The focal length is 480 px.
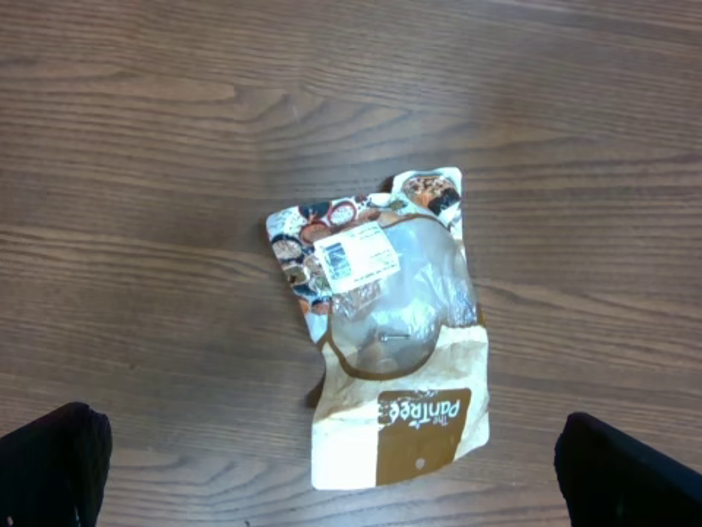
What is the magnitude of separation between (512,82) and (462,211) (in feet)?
0.348

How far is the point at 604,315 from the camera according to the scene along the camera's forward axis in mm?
388

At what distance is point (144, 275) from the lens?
13.90 inches

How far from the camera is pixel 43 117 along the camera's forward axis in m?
0.340

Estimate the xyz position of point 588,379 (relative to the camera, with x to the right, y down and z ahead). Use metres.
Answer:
(0.192, 0.094, 0.390)

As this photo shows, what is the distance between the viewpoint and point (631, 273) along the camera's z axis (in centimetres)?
38.8

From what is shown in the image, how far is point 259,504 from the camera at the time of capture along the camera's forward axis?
1.218 ft

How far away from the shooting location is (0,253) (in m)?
0.343

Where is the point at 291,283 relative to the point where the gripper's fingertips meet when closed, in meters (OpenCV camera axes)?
(-0.035, -0.020, 0.227)

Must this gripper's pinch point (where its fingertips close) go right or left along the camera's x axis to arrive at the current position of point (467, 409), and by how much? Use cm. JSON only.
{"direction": "right", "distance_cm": 8.8}

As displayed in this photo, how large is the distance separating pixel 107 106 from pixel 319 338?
23.3 centimetres

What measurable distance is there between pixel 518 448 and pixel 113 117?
407 millimetres

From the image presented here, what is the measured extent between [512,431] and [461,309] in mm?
121

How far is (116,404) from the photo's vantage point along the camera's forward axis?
1.171ft

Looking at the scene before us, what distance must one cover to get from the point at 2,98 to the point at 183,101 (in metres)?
0.133

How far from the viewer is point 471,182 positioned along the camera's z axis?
1.221 ft

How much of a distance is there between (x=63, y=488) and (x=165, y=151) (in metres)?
0.307

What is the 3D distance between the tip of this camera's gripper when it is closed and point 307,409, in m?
0.288

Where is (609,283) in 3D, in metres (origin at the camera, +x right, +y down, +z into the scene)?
(0.206, 0.016, 0.387)

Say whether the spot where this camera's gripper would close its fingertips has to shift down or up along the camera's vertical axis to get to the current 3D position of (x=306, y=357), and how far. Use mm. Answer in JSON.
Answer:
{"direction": "down", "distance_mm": 39}

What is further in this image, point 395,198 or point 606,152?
point 606,152

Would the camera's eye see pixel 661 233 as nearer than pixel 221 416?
No

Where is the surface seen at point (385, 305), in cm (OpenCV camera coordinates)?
(2.4, 3.0, 34.3)

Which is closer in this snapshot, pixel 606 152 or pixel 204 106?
pixel 204 106

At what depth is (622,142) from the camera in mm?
381
